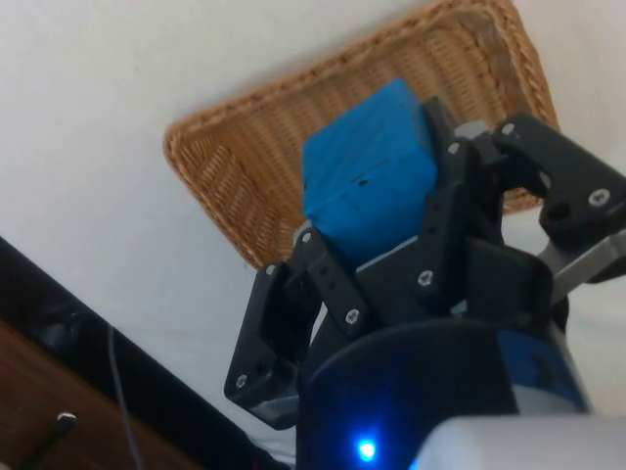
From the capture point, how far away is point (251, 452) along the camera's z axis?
1.260 meters

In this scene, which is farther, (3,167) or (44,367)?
(44,367)

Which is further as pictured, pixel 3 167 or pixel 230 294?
pixel 230 294

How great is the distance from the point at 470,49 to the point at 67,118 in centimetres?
37.0

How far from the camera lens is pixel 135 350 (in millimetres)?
834

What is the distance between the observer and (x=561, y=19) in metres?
0.451

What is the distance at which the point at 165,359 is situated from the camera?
2.707 ft

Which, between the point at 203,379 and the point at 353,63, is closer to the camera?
the point at 353,63

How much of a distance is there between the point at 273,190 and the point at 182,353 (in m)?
0.337

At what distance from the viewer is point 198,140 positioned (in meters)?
0.517

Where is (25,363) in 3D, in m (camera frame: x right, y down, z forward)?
(-0.448, 0.183, 0.930)

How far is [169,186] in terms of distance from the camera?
609 millimetres

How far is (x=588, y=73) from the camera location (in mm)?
478

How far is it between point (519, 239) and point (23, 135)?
50.0 centimetres

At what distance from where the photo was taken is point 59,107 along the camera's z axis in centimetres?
55.7

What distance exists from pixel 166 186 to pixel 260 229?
11.1 cm

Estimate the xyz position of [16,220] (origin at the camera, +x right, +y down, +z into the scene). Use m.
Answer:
(-0.333, -0.028, 0.669)

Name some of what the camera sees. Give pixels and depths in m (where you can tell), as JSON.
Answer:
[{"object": "wicker basket", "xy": [292, 147], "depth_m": 0.543}, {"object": "blue cube", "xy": [370, 174]}]
